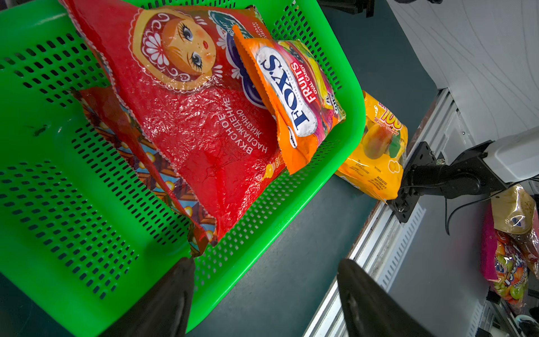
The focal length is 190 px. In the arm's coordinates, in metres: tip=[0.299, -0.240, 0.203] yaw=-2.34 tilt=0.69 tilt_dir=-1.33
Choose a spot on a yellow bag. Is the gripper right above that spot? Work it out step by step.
Yellow bag: pixel (371, 169)
Going straight down, the gripper lands at: (230, 231)
Offset right in the image ~ 0.232 m
Offset up in the image ~ 0.062 m
Image right, in the arm's axes = (cos(yaw), sin(yaw)) = (cos(-2.34), sin(-2.34)) = (-0.696, -0.718)
Image up, in the arm's axes = (-sin(yaw), cos(yaw)) = (0.718, -0.696)
Move = offset right * image right + offset up * image up = 0.232 * (-0.696, -0.718) + 0.062 * (0.718, -0.696) = (-0.117, -0.210) m
Target = tip + move = (0.299, -0.240) + (-0.117, -0.210) = (0.182, -0.450) m
Length of the move = sqrt((-0.117)**2 + (-0.210)**2) = 0.240 m
Lined up (within 0.02 m)? 0.240 >= 0.02, so no
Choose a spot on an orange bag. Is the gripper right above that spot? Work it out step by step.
Orange bag: pixel (289, 79)
Going straight down, the gripper lands at: (230, 231)
Offset right in the image ~ 0.058 m
Offset up in the image ~ 0.144 m
Image right, in the arm's axes = (cos(yaw), sin(yaw)) = (cos(-2.34), sin(-2.34)) = (-0.696, -0.718)
Image up, in the arm's axes = (-sin(yaw), cos(yaw)) = (0.718, -0.696)
Move = offset right * image right + offset up * image up = 0.058 * (-0.696, -0.718) + 0.144 * (0.718, -0.696) = (0.063, -0.142) m
Target = tip + move = (0.299, -0.240) + (0.063, -0.142) = (0.362, -0.382) m
Length of the move = sqrt(0.063**2 + (-0.142)**2) = 0.155 m
Lined up (within 0.02 m)? 0.155 >= 0.02, so no
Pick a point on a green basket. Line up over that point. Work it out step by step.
Green basket: pixel (92, 238)
Going straight down, the gripper lands at: (230, 231)
Offset right in the image ~ -0.119 m
Offset up in the image ~ -0.008 m
Image right, in the arm's axes = (cos(yaw), sin(yaw)) = (cos(-2.34), sin(-2.34)) = (-0.696, -0.718)
Image up, in the arm's axes = (-sin(yaw), cos(yaw)) = (0.718, -0.696)
Move = offset right * image right + offset up * image up = -0.119 * (-0.696, -0.718) + (-0.008) * (0.718, -0.696) = (0.077, 0.091) m
Target = tip + move = (0.299, -0.240) + (0.077, 0.091) = (0.376, -0.149) m
Length of the move = sqrt(0.077**2 + 0.091**2) = 0.119 m
Lined up before the move (within 0.02 m)? 0.119 >= 0.02, so no
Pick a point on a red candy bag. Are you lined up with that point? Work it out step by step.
Red candy bag: pixel (165, 52)
Going straight down, the gripper lands at: (230, 231)
Offset right in the image ~ -0.058 m
Offset up in the image ~ 0.145 m
Image right, in the arm's axes = (cos(yaw), sin(yaw)) = (cos(-2.34), sin(-2.34)) = (-0.696, -0.718)
Image up, in the arm's axes = (-sin(yaw), cos(yaw)) = (0.718, -0.696)
Move = offset right * image right + offset up * image up = -0.058 * (-0.696, -0.718) + 0.145 * (0.718, -0.696) = (0.144, -0.059) m
Target = tip + move = (0.299, -0.240) + (0.144, -0.059) = (0.443, -0.299) m
Length of the move = sqrt(0.144**2 + (-0.059)**2) = 0.156 m
Lined up (within 0.02 m)? 0.156 >= 0.02, so no
